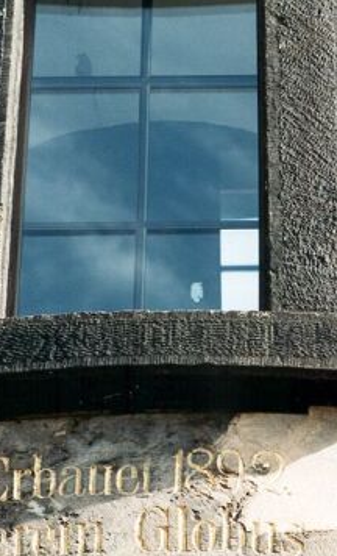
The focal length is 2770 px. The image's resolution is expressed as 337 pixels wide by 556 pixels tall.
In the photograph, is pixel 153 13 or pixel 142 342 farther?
pixel 153 13

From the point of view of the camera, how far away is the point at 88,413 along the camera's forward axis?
22.6ft

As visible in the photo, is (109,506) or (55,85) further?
(55,85)

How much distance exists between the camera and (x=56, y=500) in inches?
265

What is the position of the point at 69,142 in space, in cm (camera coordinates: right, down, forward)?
(-28, -38, 778)

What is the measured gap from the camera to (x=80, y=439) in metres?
6.84

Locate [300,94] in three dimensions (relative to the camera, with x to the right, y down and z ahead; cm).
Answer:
(35, -49, 745)

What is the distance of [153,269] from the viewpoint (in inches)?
297

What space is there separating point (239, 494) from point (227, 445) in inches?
5.9

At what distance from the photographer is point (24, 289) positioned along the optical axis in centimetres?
749

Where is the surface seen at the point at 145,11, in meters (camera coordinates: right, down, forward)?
(-0.07, -0.77, 8.05)

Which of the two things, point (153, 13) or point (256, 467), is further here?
point (153, 13)

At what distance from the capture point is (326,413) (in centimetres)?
690

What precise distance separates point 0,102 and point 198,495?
1381 mm

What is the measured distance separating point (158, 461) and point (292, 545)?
40 cm

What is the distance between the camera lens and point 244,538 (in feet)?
21.8

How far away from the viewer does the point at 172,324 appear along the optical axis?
22.5 ft

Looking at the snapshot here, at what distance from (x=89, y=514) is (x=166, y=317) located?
54 centimetres

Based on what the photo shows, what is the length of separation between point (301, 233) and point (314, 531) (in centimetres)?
89

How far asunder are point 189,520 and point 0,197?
114 cm

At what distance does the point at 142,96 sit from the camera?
7898mm
